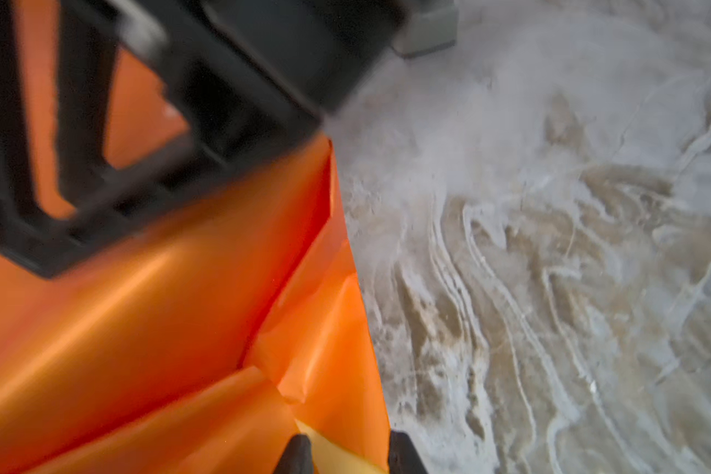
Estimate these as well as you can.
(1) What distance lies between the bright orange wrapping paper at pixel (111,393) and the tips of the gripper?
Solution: 0.065 metres
